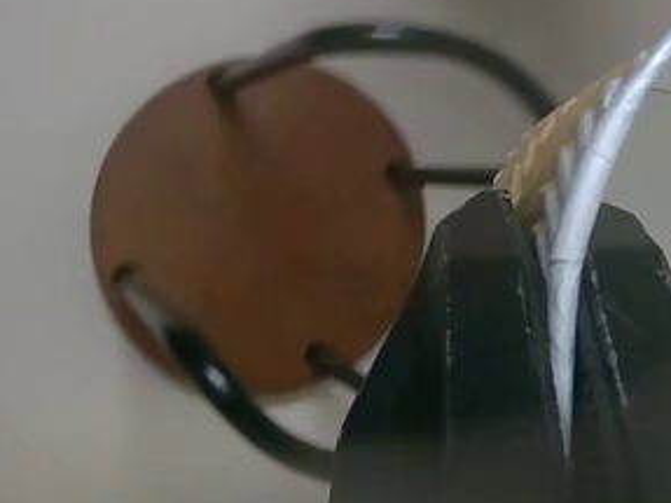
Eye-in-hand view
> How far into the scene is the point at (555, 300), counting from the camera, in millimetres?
Its depth is about 71 mm.
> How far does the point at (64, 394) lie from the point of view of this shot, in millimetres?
Somewhere near 289 mm.
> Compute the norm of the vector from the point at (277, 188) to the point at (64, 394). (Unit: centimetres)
My estimate is 8.7 cm.
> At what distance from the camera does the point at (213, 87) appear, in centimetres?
Close to 28.8 cm.
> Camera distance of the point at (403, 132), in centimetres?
That's 31.2 cm.
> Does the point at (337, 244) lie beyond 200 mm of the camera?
yes
